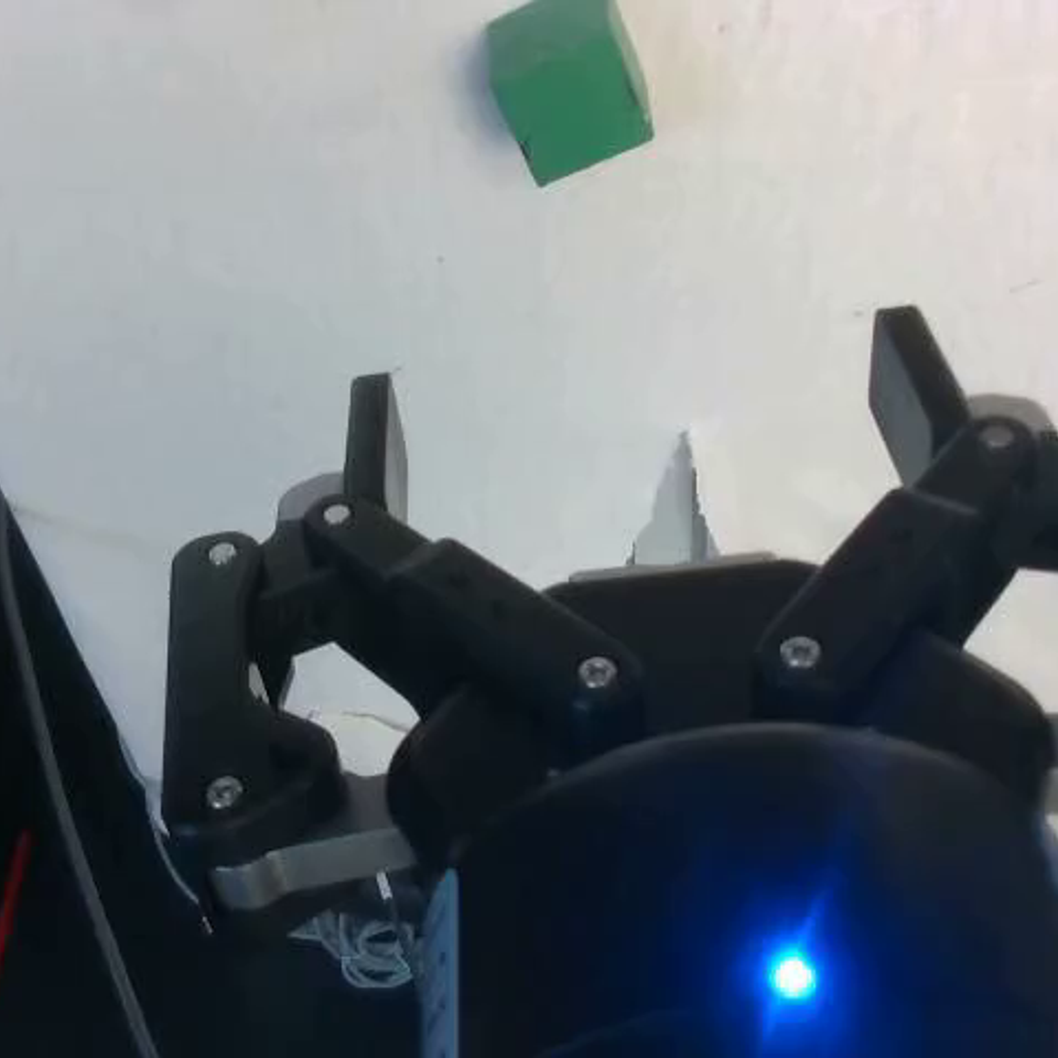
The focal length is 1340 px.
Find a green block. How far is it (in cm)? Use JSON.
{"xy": [565, 71], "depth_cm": 50.2}
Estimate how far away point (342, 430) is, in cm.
70.1
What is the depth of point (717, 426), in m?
0.689
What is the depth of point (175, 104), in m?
0.570
